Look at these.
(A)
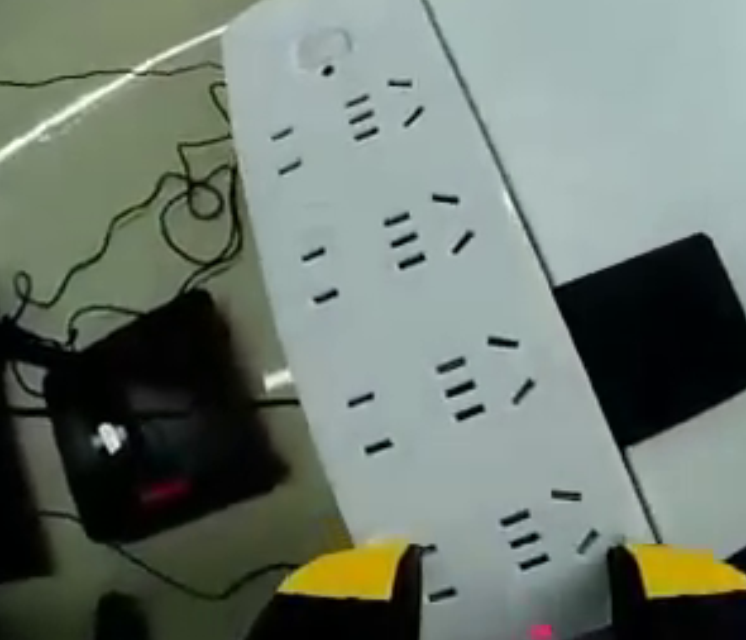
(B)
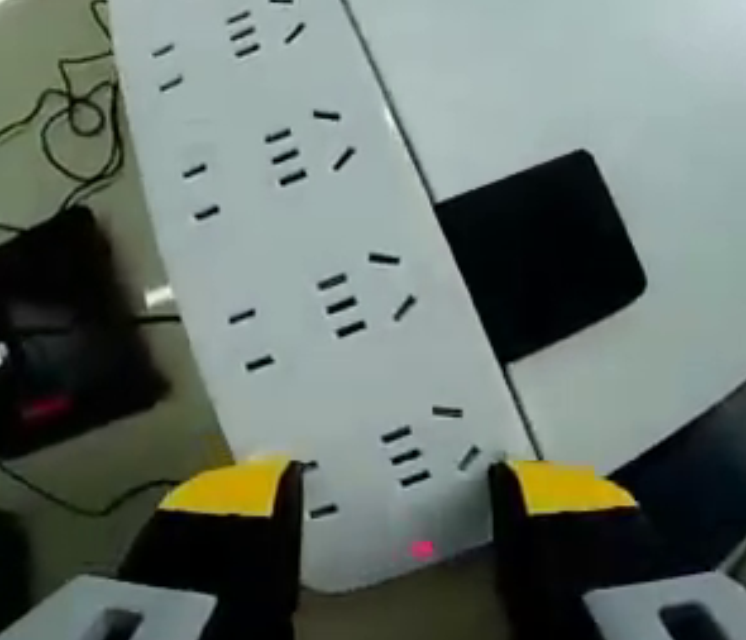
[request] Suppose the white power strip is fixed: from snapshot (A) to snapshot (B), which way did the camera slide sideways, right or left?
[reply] right
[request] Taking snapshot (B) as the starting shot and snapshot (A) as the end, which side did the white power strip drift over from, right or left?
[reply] left
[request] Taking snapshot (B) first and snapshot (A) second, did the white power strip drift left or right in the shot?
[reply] right
